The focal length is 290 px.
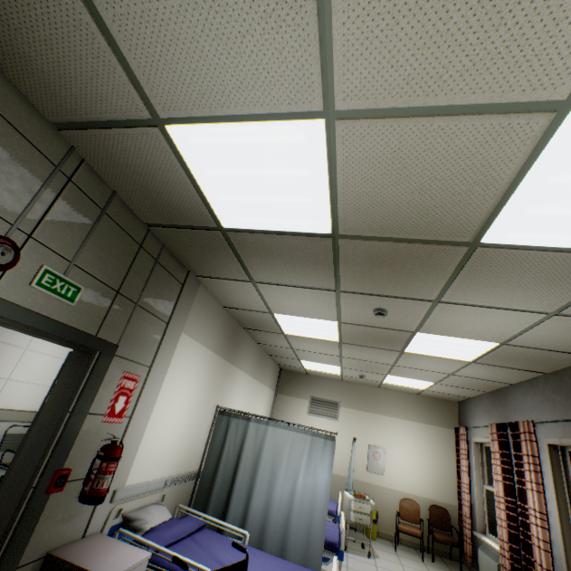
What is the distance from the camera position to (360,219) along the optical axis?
2.09 metres

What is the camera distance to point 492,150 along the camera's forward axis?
1.44 metres

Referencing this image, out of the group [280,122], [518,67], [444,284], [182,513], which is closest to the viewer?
[518,67]

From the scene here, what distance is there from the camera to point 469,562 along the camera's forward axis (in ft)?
18.4

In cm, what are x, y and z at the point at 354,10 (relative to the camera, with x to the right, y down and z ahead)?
(26, -102, 108)

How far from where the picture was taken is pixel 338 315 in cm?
388

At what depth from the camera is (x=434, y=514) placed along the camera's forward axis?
21.5 feet

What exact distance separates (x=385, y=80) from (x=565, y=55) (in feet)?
2.07

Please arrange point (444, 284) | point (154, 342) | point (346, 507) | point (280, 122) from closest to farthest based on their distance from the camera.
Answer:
point (280, 122) → point (444, 284) → point (154, 342) → point (346, 507)

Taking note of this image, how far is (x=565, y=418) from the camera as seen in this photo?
12.4 ft

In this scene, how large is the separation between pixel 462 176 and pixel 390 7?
917 mm

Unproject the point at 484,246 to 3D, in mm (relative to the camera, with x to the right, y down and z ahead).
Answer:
(1444, -281, 2090)

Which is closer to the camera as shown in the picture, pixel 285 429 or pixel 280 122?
pixel 280 122

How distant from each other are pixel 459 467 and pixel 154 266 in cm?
770

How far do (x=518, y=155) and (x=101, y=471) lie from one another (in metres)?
3.56

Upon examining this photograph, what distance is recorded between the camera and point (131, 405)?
2846mm

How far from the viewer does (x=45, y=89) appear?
1666 mm

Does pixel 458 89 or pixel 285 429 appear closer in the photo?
pixel 458 89

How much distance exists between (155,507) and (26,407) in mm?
3574

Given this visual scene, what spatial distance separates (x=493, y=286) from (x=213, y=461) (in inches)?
162

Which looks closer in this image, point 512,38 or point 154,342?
point 512,38

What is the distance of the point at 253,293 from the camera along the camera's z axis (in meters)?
3.78

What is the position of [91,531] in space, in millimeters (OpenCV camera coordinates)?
(-1674, 2130, 2511)
